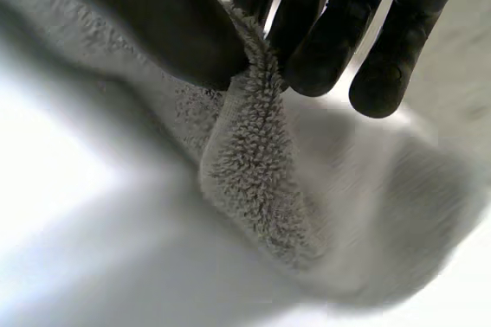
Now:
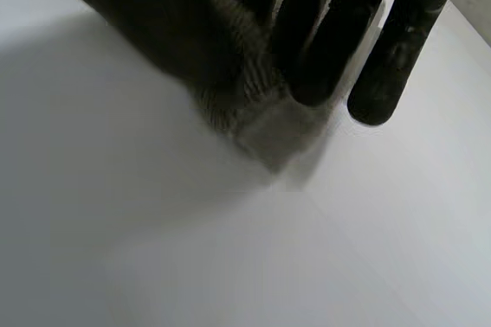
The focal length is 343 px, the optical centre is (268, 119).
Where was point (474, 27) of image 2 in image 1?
out of view
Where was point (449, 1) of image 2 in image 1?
out of view
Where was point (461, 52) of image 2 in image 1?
out of view
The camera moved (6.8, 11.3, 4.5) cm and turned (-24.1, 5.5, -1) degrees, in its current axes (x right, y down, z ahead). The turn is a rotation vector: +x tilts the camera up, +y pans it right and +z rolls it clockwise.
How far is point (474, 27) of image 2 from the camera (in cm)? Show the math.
Match in image 1: out of view, so can't triangulate
Depth by eye ≈ 55.0 cm
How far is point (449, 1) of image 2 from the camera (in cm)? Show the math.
Match in image 1: out of view, so can't triangulate
Depth by eye ≈ 54.1 cm
